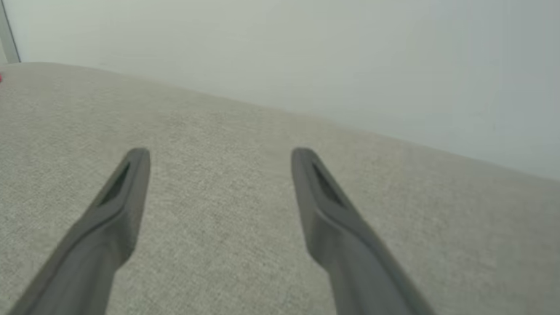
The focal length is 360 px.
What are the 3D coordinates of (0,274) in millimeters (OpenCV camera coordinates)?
(-143, 61, 162)

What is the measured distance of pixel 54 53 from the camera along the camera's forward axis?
744 millimetres

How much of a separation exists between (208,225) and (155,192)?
4.9 centimetres

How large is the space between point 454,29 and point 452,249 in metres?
0.298

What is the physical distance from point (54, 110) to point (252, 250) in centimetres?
26.9

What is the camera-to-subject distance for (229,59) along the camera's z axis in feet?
1.809

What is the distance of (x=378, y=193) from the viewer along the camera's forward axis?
249mm

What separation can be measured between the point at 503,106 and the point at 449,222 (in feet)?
0.881

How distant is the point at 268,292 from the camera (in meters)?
0.173

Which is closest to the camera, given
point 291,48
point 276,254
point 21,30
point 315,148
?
point 276,254

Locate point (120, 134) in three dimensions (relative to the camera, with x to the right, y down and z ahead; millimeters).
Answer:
(-138, -19, 291)

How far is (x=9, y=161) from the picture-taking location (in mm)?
243

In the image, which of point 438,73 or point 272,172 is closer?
point 272,172

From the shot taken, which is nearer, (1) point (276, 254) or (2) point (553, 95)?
(1) point (276, 254)

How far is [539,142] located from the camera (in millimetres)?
435

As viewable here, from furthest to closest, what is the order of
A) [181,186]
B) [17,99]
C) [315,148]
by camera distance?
[17,99] > [315,148] > [181,186]

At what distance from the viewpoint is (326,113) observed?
0.526 m

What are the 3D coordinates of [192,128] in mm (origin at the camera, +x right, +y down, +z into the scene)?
(-79, -26, 313)

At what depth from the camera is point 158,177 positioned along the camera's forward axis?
240 millimetres

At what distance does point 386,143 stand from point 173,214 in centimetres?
19.9

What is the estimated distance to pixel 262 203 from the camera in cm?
22.7

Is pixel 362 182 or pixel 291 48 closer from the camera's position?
pixel 362 182

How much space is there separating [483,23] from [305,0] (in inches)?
7.87
